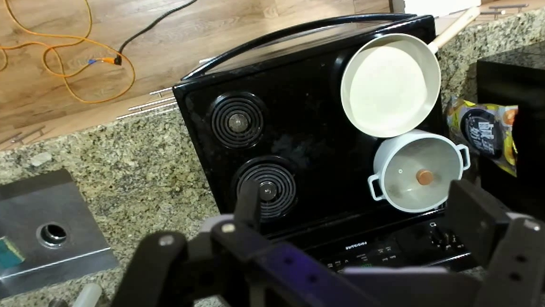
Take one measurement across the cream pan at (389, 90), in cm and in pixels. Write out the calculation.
Real size ≈ 23.3 cm
Edge pixels: (366, 43), (440, 79)
Size in the image = √((440 - 366)² + (79 - 43)²) = 82 px
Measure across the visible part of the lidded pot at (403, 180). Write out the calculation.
Real size ≈ 24.0 cm
Edge pixels: (402, 211), (432, 134)
Size in the image = √((432 - 402)² + (211 - 134)²) = 83 px
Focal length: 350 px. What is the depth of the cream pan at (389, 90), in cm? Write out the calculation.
Distance = focal length × real size / size in the image = 350 × 23.3 / 82 = 99.5 cm
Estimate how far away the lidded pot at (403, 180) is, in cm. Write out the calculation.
Distance = focal length × real size / size in the image = 350 × 24.0 / 83 = 101.2 cm
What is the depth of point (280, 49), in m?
0.986
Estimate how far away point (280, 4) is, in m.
1.729
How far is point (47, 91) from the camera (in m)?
1.709
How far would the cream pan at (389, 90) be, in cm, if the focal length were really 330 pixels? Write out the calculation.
Distance = focal length × real size / size in the image = 330 × 23.3 / 82 = 93.8 cm
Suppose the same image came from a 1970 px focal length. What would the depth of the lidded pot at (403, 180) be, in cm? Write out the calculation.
Distance = focal length × real size / size in the image = 1970 × 24.0 / 83 = 569.6 cm
